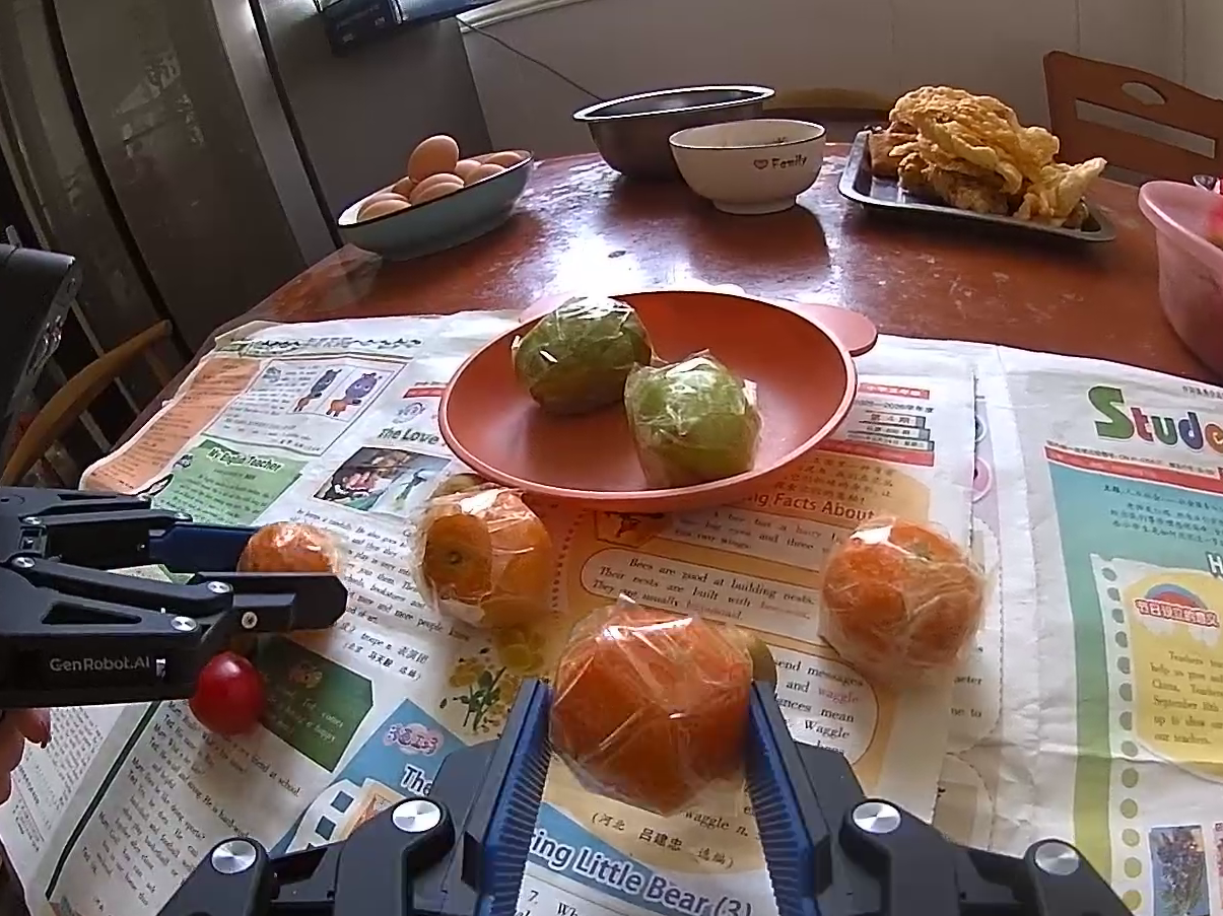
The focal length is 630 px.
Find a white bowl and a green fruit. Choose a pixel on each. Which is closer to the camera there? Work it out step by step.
White bowl: at (750, 167), depth ≈ 35.2 cm
Green fruit: at (575, 360), depth ≈ 22.5 cm
Comparison: 22.5 < 35.2
Closer: green fruit
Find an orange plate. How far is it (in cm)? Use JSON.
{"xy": [581, 461], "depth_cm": 22.8}
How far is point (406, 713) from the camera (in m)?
0.170
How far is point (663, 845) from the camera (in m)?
0.135
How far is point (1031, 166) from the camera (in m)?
0.317
